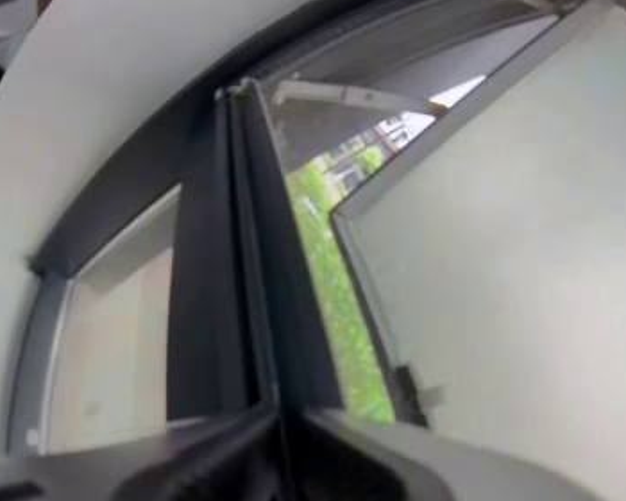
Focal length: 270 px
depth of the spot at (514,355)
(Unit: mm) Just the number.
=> 296
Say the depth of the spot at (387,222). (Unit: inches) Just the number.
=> 20.6
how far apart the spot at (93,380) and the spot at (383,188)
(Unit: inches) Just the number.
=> 35.2
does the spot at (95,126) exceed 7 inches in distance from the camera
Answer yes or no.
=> Yes
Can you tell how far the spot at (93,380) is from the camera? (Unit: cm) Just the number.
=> 55.9
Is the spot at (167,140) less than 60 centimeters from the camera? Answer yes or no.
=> Yes
